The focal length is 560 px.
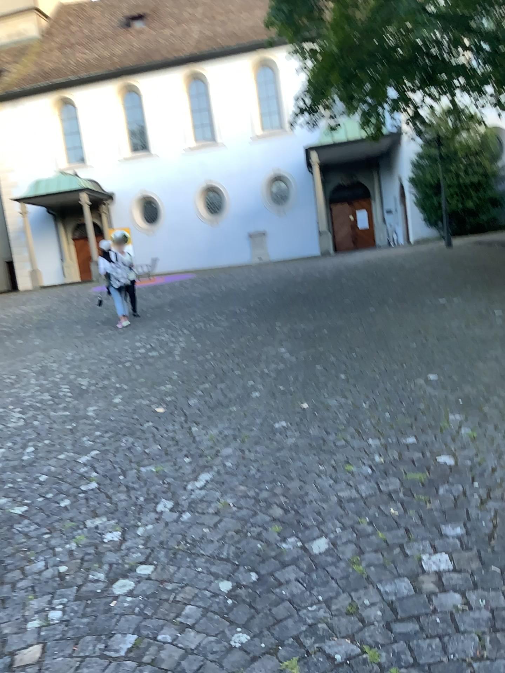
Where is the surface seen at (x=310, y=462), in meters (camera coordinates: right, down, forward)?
(0.33, 0.74, 3.10)

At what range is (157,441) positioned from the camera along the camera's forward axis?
3816mm

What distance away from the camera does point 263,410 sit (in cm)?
411

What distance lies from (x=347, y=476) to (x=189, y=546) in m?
0.89

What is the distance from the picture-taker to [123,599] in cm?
218

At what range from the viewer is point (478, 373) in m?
4.10

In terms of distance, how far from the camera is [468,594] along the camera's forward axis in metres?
1.89

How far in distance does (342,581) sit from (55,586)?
120cm

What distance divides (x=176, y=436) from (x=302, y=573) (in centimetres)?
186

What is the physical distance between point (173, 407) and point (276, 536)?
87.2 inches

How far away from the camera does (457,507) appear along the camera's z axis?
241 centimetres

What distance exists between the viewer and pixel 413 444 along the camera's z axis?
10.1 ft

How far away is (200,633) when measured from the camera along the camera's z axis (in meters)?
1.93

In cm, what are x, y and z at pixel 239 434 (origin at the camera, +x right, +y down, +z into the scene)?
(-8, 70, 372)

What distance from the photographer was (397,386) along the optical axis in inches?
162

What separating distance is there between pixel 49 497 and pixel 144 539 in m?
0.91

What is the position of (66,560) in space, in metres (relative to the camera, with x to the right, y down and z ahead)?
(-0.84, 1.04, 2.53)
